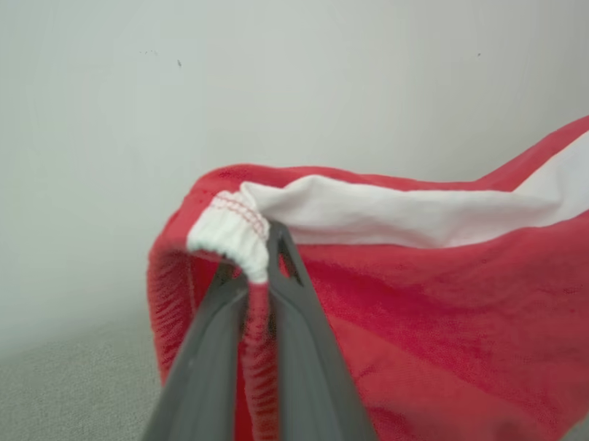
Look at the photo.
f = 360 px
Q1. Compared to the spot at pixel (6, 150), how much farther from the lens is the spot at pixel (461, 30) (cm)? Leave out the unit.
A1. 26.9

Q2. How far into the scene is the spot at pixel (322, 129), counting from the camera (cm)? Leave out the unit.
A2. 54.8

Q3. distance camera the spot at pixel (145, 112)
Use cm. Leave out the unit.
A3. 41.0

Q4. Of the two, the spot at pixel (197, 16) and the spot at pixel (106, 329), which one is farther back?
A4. spot at pixel (197, 16)

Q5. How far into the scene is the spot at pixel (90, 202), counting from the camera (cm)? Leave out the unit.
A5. 41.4

